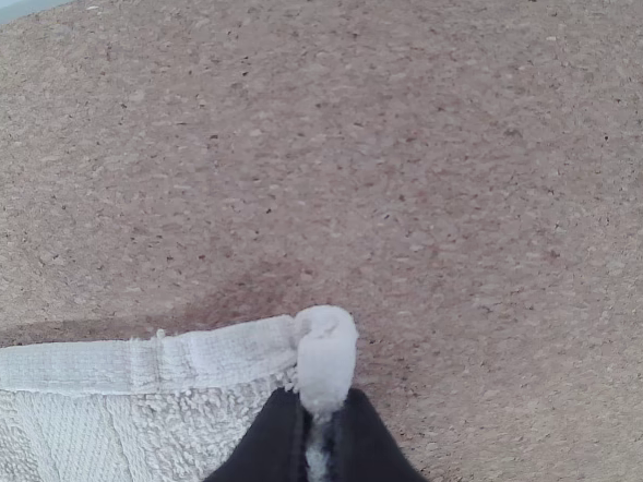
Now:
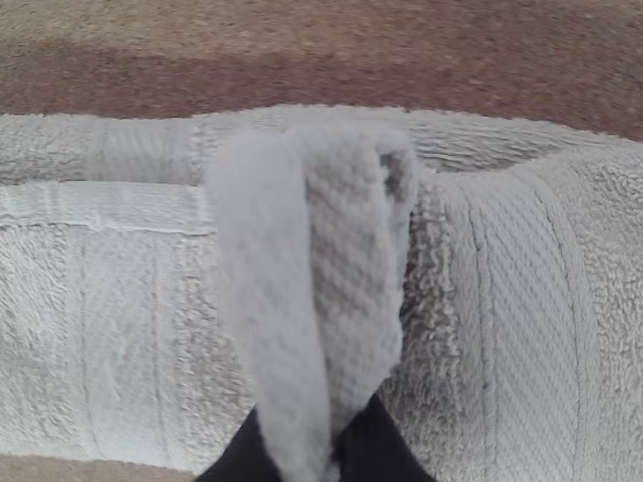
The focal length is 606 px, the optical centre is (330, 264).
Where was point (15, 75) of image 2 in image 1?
out of view
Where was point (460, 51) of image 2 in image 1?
out of view
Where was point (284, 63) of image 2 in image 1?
out of view
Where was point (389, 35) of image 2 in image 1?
out of view
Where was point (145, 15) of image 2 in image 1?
out of view
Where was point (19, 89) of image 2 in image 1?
out of view
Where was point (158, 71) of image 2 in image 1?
out of view
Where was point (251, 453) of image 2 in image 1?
on the gripper
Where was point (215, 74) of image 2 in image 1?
out of view
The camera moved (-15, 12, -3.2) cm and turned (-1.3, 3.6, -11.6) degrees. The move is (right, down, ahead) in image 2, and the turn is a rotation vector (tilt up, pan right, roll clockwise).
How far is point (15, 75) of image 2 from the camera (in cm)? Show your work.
In image 1: out of view, so can't triangulate
Depth by eye ≈ 14.9 cm
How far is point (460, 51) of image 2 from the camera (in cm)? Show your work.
In image 1: out of view, so can't triangulate
Depth by eye ≈ 14.6 cm
